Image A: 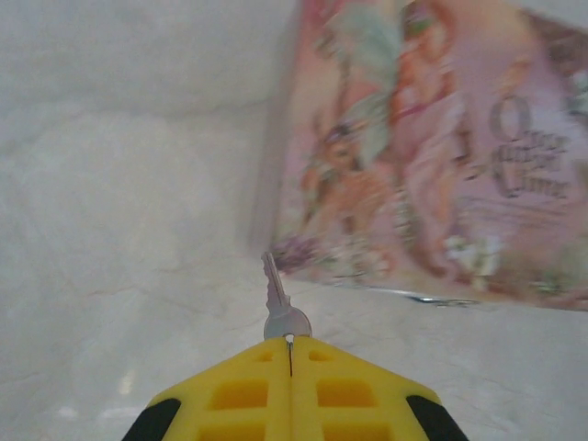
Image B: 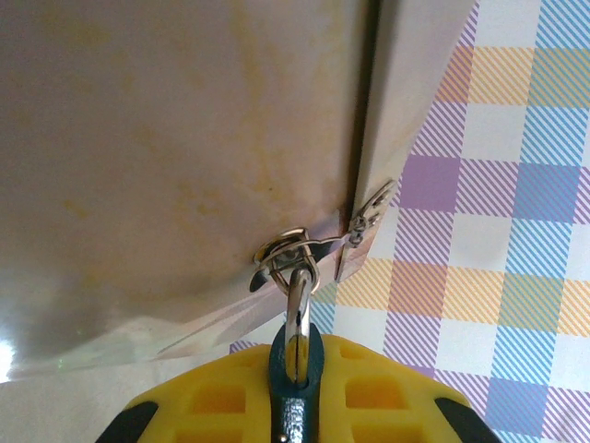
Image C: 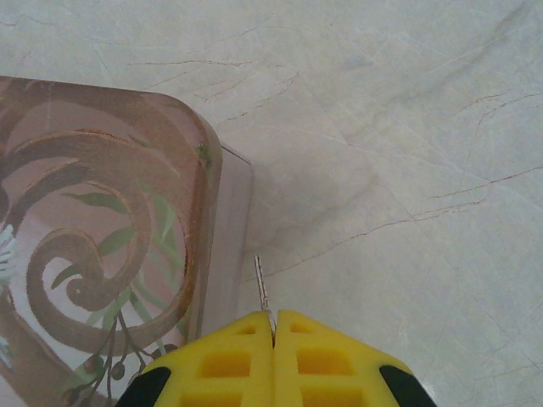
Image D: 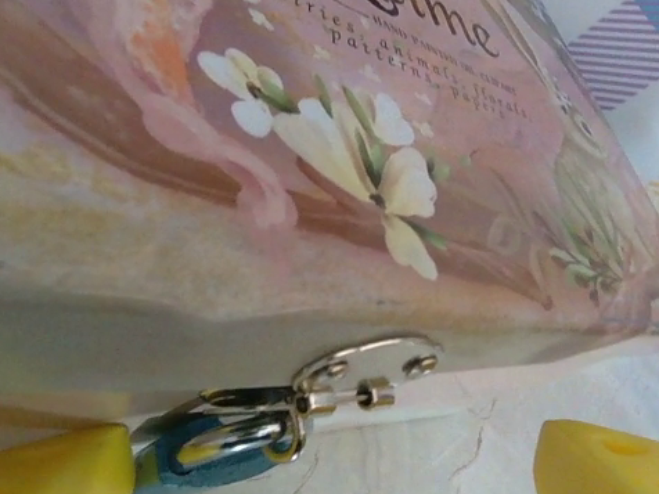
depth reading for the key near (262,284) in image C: 0.159 m
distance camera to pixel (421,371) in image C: 0.152 m
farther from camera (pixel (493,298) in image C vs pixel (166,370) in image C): pixel (493,298) in image C
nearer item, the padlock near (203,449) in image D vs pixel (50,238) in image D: pixel (50,238) in image D
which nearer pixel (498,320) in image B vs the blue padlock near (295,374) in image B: the blue padlock near (295,374) in image B
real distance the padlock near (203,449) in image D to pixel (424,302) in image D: 0.045 m
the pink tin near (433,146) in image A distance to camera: 0.199 m
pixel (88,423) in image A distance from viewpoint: 0.230 m
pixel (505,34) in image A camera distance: 0.212 m
